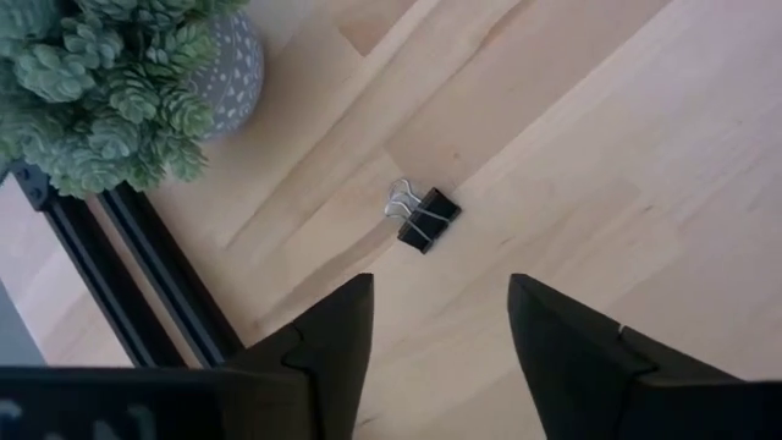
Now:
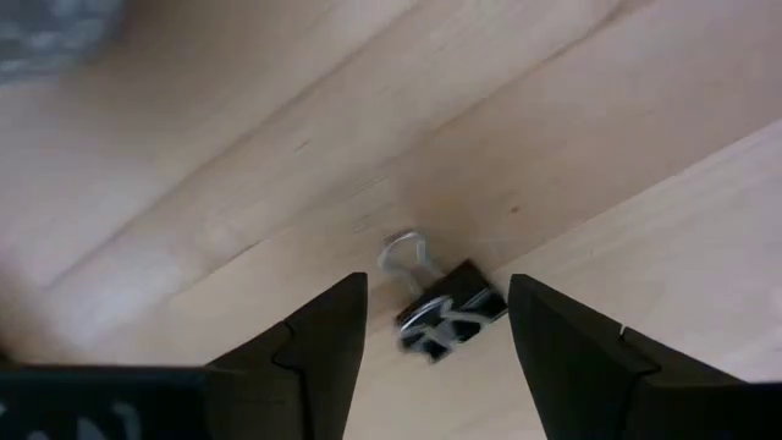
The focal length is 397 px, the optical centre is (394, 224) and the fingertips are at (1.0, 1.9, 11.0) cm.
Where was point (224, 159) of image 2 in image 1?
[305, 160]
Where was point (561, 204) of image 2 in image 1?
[480, 147]
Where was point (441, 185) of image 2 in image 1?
[413, 150]
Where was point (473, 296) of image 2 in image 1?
[440, 207]
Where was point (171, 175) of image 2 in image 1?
[280, 175]
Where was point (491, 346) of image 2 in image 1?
[459, 240]
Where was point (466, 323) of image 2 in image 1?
[439, 222]
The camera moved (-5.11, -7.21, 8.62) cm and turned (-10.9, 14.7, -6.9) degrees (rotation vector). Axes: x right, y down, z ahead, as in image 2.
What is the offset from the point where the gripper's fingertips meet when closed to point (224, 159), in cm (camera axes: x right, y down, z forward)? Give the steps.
Match in image 1: (305, 160)
Lens distortion: small
With the camera's turn undone = (305, 160) rotated by (10.9, -14.7, 6.9) degrees = (195, 49)
Disparity in y = 49 − 159 = -110 px
Pixels from centre = 49 − 224 = -175 px
Depth = (focal length × move down − pixels from centre × move ahead) / disparity = (397 × (-7.21) − (-175) × 8.62) / (-110) = (-2862.37 − (-1508.5)) / (-110) = -1353.87 / (-110) = 12.3 cm
Right of the camera = (x − centre x) × depth / focal length = (224 − 394) × 12.3 / 397 = -5.3 cm
Down from the camera = (y − centre y) × depth / focal length = (159 − 224) × 12.3 / 397 = -2.0 cm
From the fingertips = (right, down, depth) − fingertips = (-5.3, -2.0, 12.3) − (1.0, 1.9, 11.0) = (-6.3, -3.9, 1.3) cm
Between the fingers? no
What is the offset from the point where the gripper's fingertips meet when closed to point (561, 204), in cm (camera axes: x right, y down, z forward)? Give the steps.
Match in image 1: (480, 147)
Lens distortion: small
With the camera's turn undone = (480, 147) rotated by (10.9, -14.7, 6.9) degrees = (392, 73)
Disparity in x = 392 − 561 = -169 px
Pixels from centre = 392 − 394 = -2 px
Depth = (focal length × move right − pixels from centre × move ahead) / disparity = (397 × (-5.11) − (-2) × 8.62) / (-169) = (-2028.67 − (-17.24)) / (-169) = -2011.43 / (-169) = 11.9 cm
Right of the camera = (x − centre x) × depth / focal length = (561 − 394) × 11.9 / 397 = 5.0 cm
Down from the camera = (y − centre y) × depth / focal length = (204 − 224) × 11.9 / 397 = -0.6 cm
From the fingertips = (right, down, depth) − fingertips = (5.0, -0.6, 11.9) − (1.0, 1.9, 11.0) = (4.0, -2.5, 0.9) cm
Between the fingers? no
